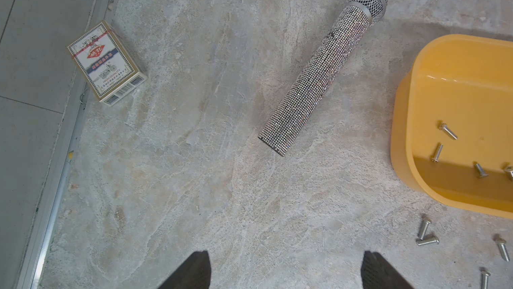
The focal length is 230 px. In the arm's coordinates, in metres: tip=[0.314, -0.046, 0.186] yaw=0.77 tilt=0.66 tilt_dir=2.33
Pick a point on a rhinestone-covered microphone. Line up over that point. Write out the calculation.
Rhinestone-covered microphone: at (319, 71)
Where the gripper would land: (286, 207)
Offset right in the image ≈ 0.037 m
Offset up in the image ≈ 0.141 m
Image right, in the arm's axes = (cos(yaw), sin(yaw)) = (cos(0.77), sin(0.77)) = (0.718, 0.696)
Image up, in the arm's axes = (-sin(yaw), cos(yaw)) = (-0.696, 0.718)
Move = offset right × image right + offset up × image up = 0.037 × (0.718, 0.696) + 0.141 × (-0.696, 0.718) = (-0.072, 0.127) m
New position = tip + move = (0.314, -0.046) + (-0.072, 0.127) = (0.242, 0.081) m
Distance to move = √((-0.072)² + 0.127²) = 0.146 m
Lined up before the move (within 0.02 m)? 0.146 ≥ 0.02, so no
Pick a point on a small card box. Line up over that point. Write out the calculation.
Small card box: at (107, 62)
Where the gripper would land: (286, 207)
Offset right in the image ≈ -0.222 m
Offset up in the image ≈ 0.166 m
Image right, in the arm's axes = (cos(yaw), sin(yaw)) = (cos(0.77), sin(0.77)) = (0.718, 0.696)
Image up, in the arm's axes = (-sin(yaw), cos(yaw)) = (-0.696, 0.718)
Move = offset right × image right + offset up × image up = -0.222 × (0.718, 0.696) + 0.166 × (-0.696, 0.718) = (-0.275, -0.035) m
New position = tip + move = (0.314, -0.046) + (-0.275, -0.035) = (0.039, -0.081) m
Distance to move = √((-0.275)² + (-0.035)²) = 0.277 m
Lined up before the move (within 0.02 m)? 0.277 ≥ 0.02, so no
